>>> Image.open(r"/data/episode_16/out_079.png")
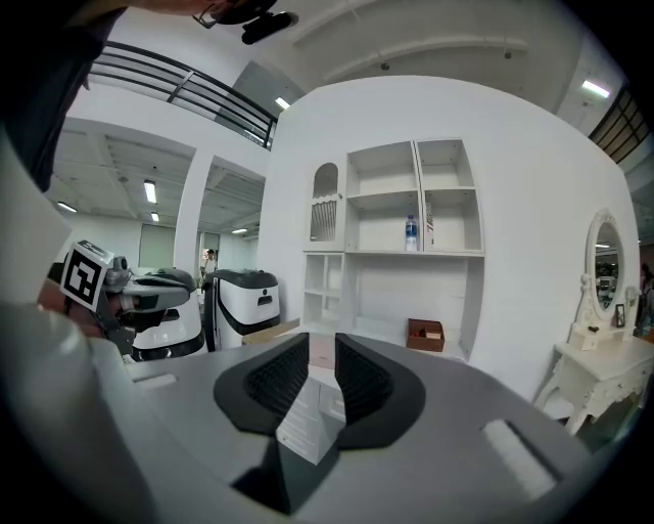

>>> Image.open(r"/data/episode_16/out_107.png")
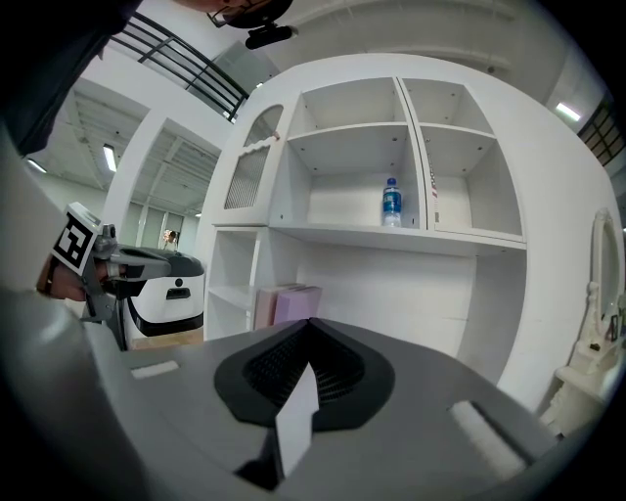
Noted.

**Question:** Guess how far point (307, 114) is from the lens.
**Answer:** About 0.54m.

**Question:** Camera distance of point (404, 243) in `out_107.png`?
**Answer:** About 0.36m.

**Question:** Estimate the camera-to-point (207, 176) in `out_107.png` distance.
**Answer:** About 2.43m.

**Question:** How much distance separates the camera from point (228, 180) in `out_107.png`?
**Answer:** About 0.53m.

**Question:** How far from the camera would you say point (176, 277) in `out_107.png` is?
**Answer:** About 0.72m.

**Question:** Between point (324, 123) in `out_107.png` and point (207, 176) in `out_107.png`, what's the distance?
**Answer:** About 2.89m.

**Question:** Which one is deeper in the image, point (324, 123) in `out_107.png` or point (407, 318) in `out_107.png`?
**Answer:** Point (324, 123) in `out_107.png`.

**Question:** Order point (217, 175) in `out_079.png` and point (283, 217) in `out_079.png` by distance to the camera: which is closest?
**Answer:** Point (283, 217) in `out_079.png`.

